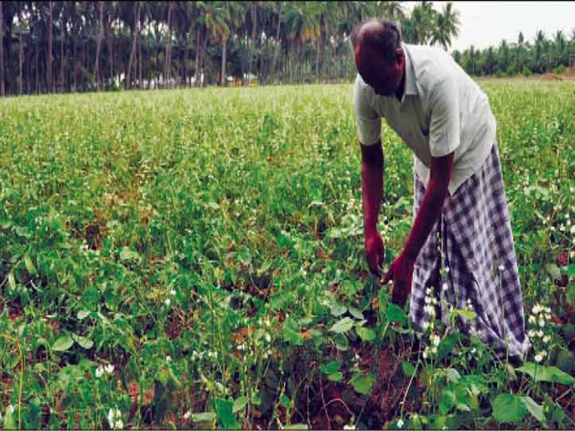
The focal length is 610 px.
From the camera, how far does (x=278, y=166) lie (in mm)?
6437

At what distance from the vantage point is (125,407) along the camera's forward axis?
221 centimetres

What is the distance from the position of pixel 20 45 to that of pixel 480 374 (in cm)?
4360

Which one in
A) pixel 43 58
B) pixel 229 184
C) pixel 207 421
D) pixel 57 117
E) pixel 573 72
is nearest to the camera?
pixel 207 421

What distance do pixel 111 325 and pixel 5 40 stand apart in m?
48.8

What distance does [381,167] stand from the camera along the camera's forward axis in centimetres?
283

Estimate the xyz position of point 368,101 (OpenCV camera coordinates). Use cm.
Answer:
(34, -47, 254)

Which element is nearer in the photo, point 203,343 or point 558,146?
point 203,343

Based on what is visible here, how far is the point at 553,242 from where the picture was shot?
13.7 feet

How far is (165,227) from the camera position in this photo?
4019mm

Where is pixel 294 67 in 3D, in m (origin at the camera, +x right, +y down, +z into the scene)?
(0.75, -15.63, 64.69)

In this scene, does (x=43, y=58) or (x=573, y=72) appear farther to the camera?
(x=43, y=58)

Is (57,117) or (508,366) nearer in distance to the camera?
(508,366)

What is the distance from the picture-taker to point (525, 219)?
13.4 feet

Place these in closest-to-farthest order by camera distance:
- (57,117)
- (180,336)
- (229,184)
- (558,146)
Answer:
(180,336) < (229,184) < (558,146) < (57,117)

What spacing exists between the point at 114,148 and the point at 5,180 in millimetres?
2016

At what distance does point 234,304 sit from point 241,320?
72 centimetres

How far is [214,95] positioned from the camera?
17863 mm

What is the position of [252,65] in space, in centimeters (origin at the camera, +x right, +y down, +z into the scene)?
(-371, -1591, 6510)

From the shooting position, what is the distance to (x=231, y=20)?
5335cm

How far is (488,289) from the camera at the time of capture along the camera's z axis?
279cm

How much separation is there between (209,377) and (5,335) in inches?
35.8

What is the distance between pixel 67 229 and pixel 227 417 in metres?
2.98
